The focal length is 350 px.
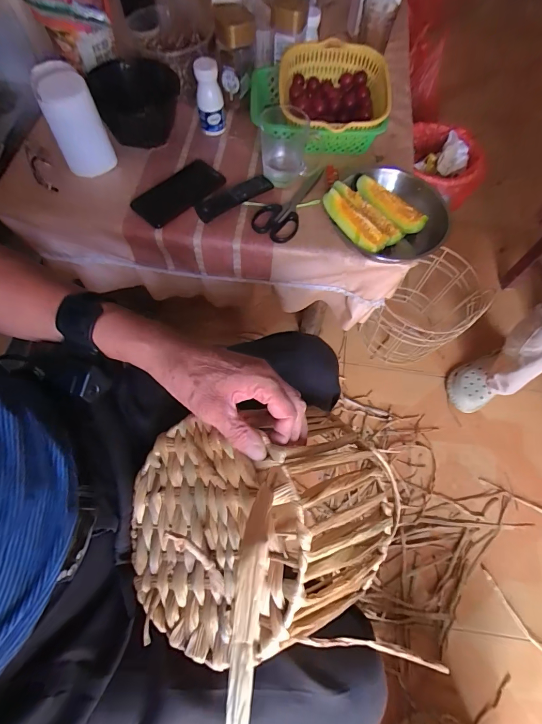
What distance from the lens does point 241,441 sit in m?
0.310

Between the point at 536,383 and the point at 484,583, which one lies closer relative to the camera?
the point at 484,583

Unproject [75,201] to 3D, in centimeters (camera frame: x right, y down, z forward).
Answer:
(-33.9, -27.7, 62.4)

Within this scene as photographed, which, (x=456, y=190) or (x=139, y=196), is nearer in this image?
(x=139, y=196)

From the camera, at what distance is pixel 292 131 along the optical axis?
0.624 metres

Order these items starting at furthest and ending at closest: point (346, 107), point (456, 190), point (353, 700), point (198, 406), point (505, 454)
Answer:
1. point (456, 190)
2. point (505, 454)
3. point (346, 107)
4. point (353, 700)
5. point (198, 406)

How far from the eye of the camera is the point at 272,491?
0.299 meters

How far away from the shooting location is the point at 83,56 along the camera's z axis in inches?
27.49

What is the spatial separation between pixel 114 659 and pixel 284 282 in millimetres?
575

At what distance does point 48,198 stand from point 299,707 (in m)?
0.793

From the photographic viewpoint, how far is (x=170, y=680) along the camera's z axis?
0.336 meters

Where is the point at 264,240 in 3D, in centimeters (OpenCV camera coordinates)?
(-1.1, -20.6, 60.6)

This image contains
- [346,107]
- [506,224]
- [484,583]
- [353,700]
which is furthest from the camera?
[506,224]

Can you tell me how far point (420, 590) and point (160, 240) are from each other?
0.899 m

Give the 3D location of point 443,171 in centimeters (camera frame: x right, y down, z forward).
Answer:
(50.6, -55.6, 103.0)

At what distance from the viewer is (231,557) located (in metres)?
0.318

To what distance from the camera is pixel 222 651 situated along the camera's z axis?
0.302 meters

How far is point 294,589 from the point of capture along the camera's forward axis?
276mm

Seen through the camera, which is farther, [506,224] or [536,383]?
[506,224]

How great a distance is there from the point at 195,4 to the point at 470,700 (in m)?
1.465

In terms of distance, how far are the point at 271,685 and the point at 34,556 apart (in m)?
0.250

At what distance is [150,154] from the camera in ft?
2.208

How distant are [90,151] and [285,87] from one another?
39.2cm
